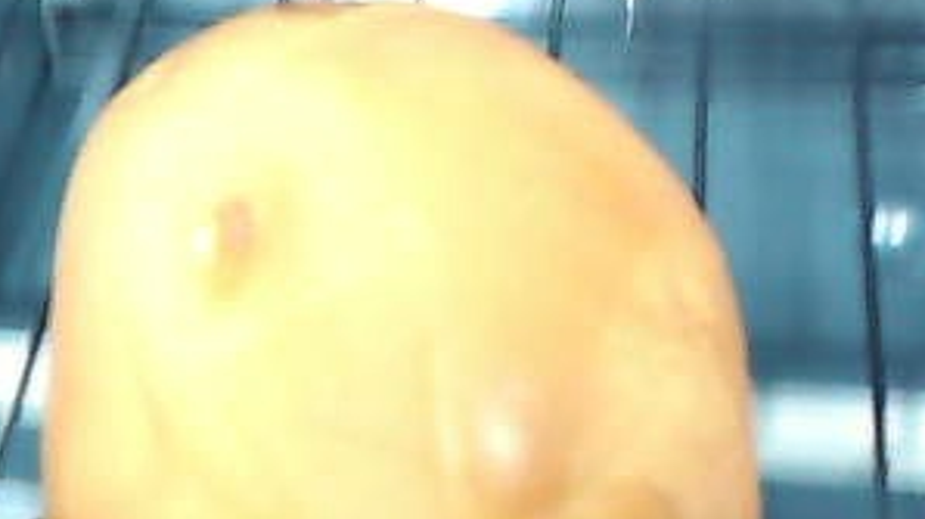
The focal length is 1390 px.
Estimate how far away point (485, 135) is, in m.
0.094
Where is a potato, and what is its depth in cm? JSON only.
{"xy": [401, 467], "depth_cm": 8.6}
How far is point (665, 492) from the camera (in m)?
0.095
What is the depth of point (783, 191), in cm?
27.1
